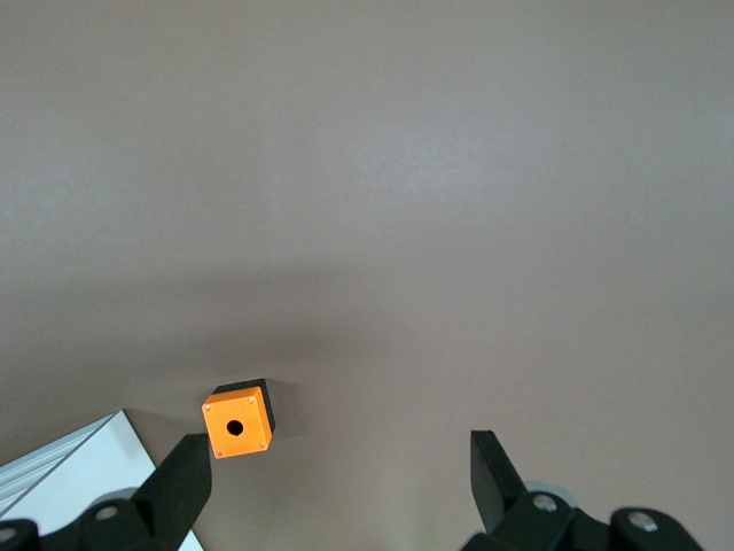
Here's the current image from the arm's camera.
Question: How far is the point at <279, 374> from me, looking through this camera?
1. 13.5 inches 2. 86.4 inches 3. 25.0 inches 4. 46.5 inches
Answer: 3. 25.0 inches

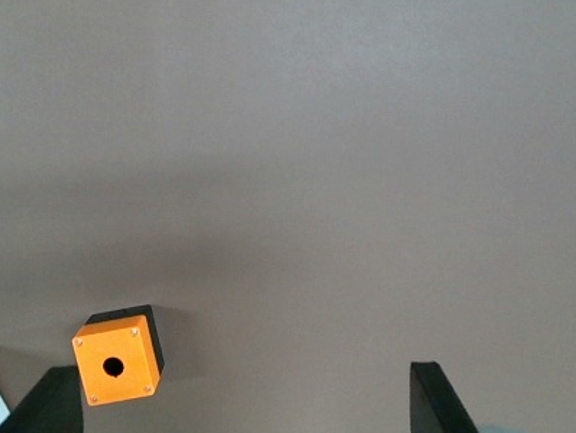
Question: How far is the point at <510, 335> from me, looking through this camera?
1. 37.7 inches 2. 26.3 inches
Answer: 2. 26.3 inches

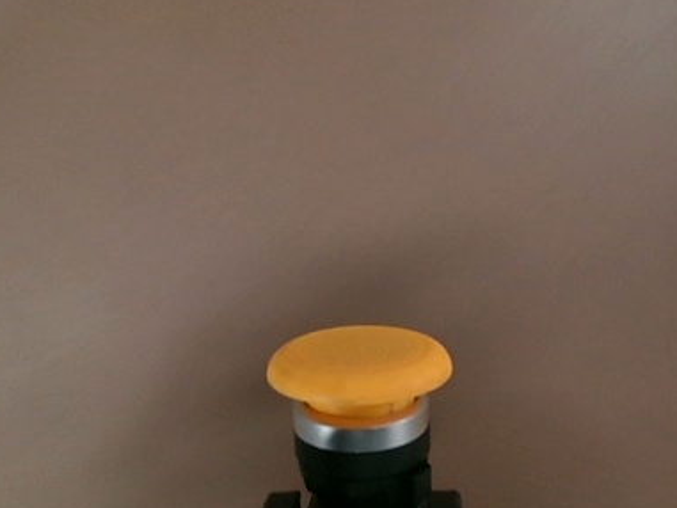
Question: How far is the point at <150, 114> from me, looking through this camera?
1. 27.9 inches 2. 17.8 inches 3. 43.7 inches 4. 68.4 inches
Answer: 2. 17.8 inches

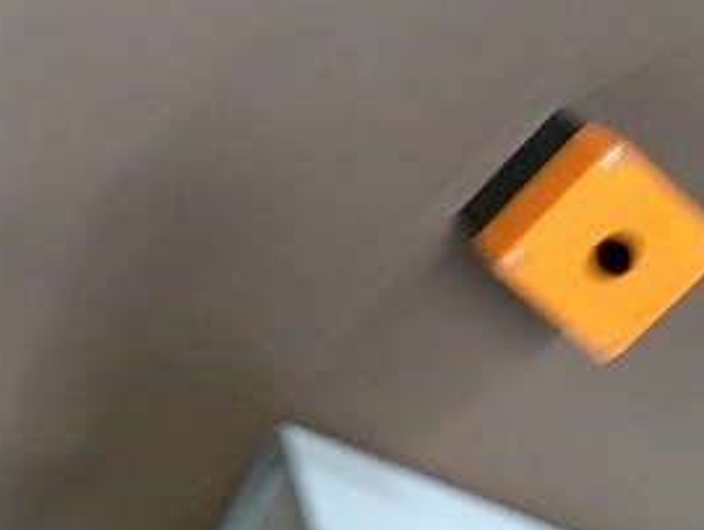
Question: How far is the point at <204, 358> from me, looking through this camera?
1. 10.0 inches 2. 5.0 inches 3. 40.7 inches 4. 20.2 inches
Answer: 4. 20.2 inches

